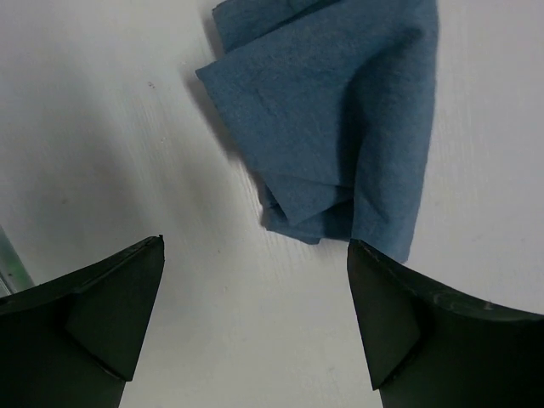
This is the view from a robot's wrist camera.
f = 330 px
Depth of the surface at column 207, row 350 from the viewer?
29.5 centimetres
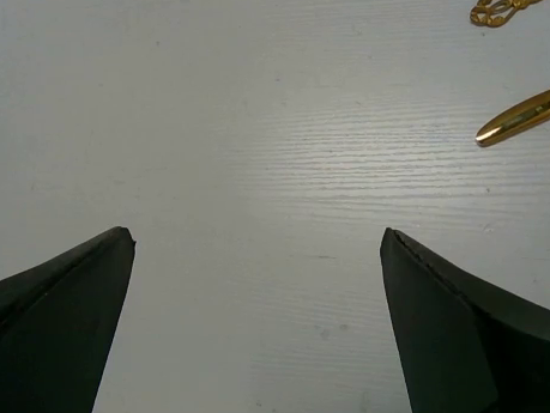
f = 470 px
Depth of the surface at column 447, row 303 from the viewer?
9.5 centimetres
